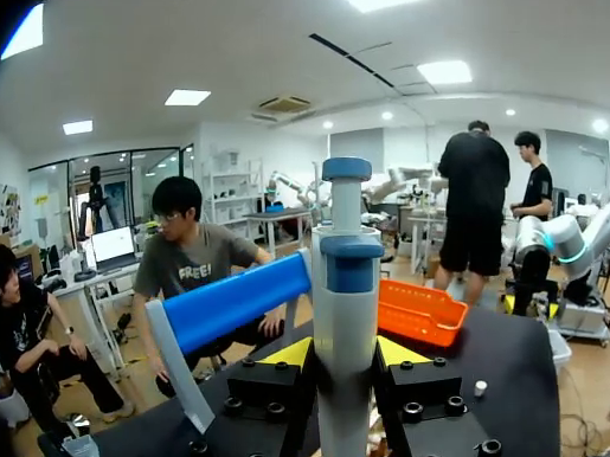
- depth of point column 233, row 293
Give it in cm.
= 33.3
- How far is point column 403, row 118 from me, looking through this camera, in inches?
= 176.9
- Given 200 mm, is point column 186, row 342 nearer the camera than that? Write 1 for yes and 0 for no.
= 0
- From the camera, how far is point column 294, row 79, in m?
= 2.988
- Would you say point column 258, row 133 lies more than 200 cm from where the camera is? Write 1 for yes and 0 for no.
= 1
